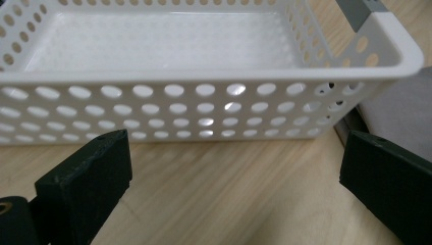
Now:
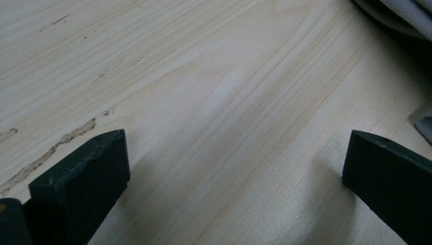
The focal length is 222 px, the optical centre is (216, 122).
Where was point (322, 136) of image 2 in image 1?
out of view
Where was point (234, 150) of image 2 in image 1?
out of view
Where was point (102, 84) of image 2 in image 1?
out of view
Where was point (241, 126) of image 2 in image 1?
out of view
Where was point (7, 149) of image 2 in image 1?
out of view
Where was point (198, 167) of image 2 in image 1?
out of view
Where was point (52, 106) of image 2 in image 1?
out of view
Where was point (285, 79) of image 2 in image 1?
out of view
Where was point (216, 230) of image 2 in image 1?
out of view
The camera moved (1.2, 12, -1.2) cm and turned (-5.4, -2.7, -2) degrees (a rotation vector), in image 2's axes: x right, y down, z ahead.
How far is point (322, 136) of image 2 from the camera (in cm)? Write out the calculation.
In image 1: out of view, so can't triangulate
Estimated depth ≈ 11.4 cm
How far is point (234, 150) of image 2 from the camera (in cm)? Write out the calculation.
In image 1: out of view, so can't triangulate
Estimated depth ≈ 11.0 cm
